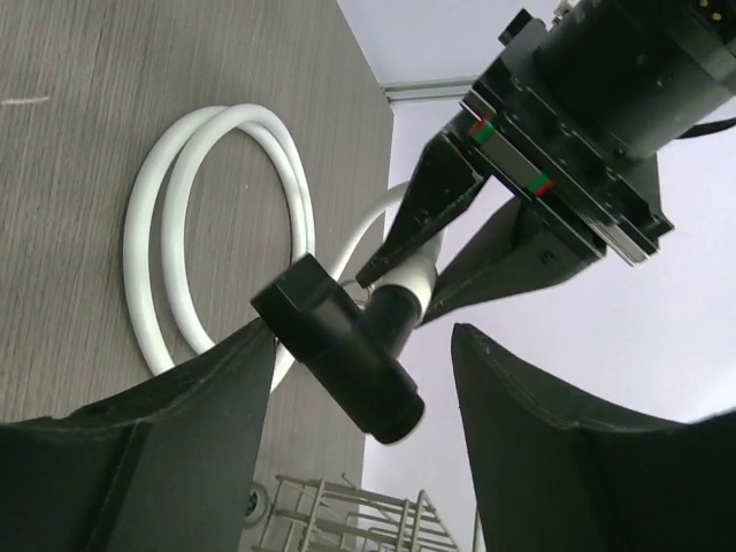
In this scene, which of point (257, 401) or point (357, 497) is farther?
point (357, 497)

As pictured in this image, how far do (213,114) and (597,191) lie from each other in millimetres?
272

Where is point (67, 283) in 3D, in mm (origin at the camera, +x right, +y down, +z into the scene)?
(-162, 4, 238)

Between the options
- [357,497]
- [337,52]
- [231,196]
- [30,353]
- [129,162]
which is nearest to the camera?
[30,353]

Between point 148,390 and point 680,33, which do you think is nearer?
point 148,390

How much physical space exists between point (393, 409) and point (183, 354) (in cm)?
23.1

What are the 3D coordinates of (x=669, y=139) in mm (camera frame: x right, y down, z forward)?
(98, -45, 146)

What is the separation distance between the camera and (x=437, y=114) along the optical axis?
2.728 feet

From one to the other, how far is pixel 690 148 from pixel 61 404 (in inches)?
33.59

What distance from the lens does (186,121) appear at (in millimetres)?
302

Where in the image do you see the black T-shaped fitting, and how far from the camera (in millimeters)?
(342, 346), 135 millimeters

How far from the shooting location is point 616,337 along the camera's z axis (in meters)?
0.685

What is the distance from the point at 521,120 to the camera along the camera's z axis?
0.456ft

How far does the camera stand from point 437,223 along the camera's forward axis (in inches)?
6.51

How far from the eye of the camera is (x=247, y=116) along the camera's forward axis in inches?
13.61

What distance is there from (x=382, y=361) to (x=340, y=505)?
0.592 m

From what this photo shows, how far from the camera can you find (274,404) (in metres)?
0.455

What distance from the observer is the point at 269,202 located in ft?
1.404
